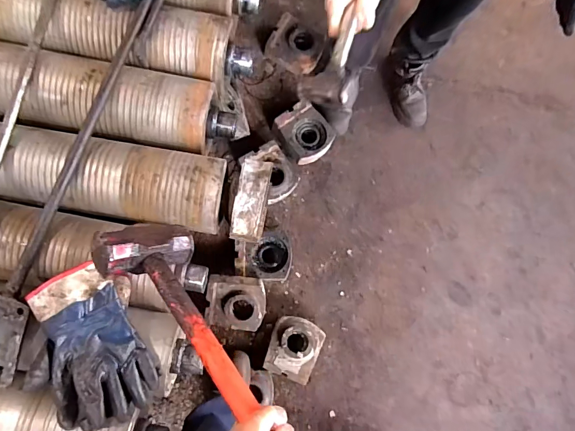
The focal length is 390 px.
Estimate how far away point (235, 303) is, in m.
1.157
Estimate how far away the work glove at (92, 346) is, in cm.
65.8
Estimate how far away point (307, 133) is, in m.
1.265
